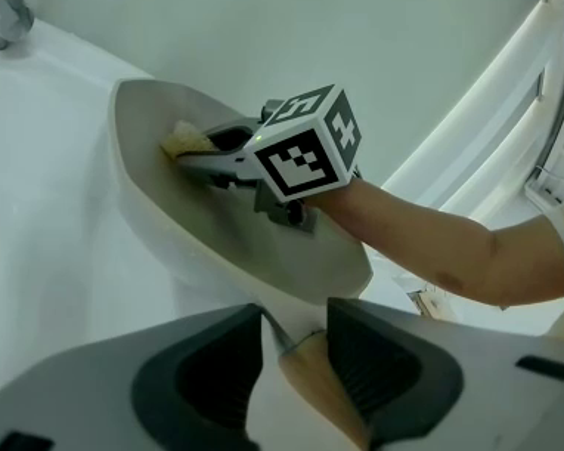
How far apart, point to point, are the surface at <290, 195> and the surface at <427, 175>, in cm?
About 104.5 centimetres
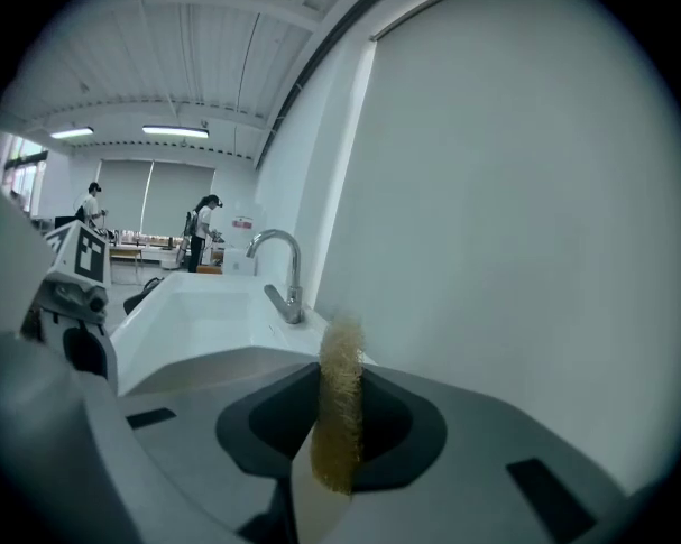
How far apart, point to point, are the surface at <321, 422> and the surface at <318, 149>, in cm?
About 86.9 centimetres
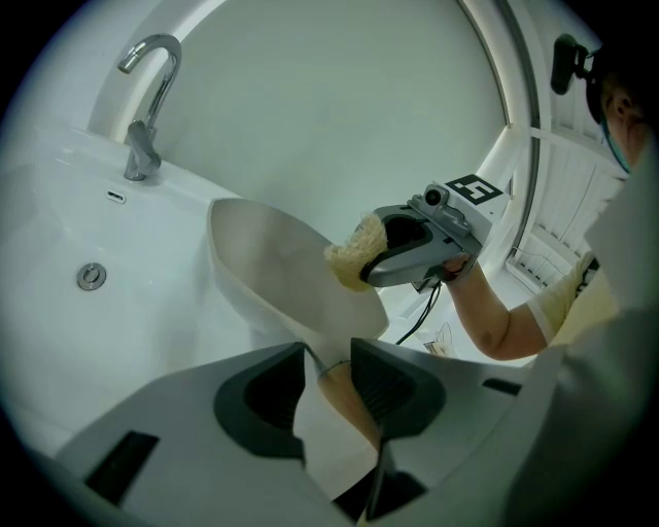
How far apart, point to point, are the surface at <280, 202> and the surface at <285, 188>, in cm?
About 5.1 centimetres
